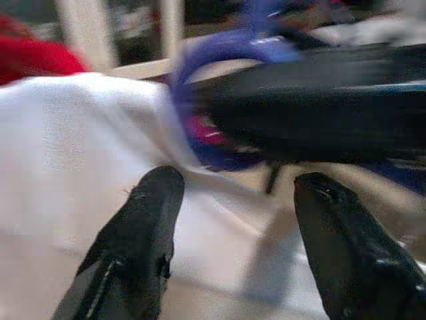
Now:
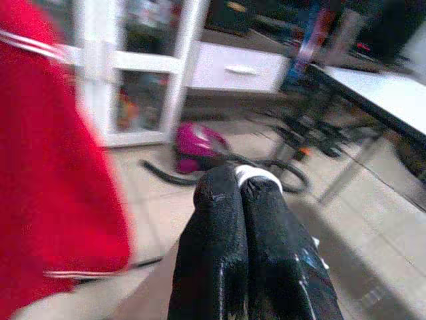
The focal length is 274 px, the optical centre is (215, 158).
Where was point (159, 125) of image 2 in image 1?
hidden
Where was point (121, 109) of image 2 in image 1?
hidden
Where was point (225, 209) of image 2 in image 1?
on the gripper
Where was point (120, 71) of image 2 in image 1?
hidden
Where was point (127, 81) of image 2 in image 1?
hidden
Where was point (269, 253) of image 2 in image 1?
on the gripper
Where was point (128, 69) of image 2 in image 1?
hidden
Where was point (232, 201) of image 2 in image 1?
on the gripper
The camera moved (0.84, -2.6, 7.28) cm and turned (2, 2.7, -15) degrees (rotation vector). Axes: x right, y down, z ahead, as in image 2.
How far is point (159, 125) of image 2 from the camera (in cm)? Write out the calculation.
In image 1: hidden, so can't triangulate
Depth by eye ≈ 124.9 cm
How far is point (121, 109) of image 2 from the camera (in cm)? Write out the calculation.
In image 1: hidden, so can't triangulate
Depth by eye ≈ 112.5 cm
